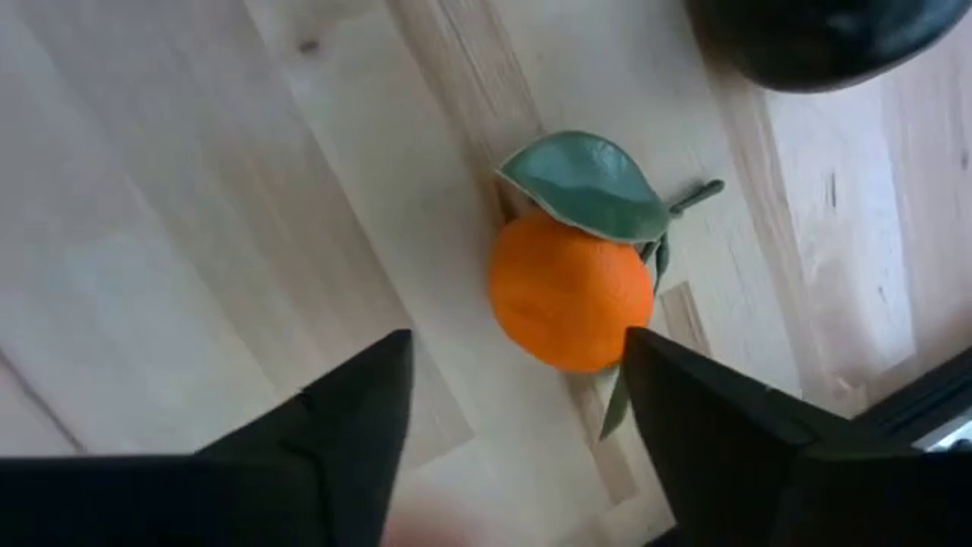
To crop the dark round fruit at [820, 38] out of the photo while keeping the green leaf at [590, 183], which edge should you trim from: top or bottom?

Top.

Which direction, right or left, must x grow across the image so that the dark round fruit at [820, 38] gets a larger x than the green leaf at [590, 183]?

Right.

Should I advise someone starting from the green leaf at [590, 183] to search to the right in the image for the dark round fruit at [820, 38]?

Yes.

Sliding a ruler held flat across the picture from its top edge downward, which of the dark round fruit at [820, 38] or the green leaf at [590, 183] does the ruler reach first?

The dark round fruit.

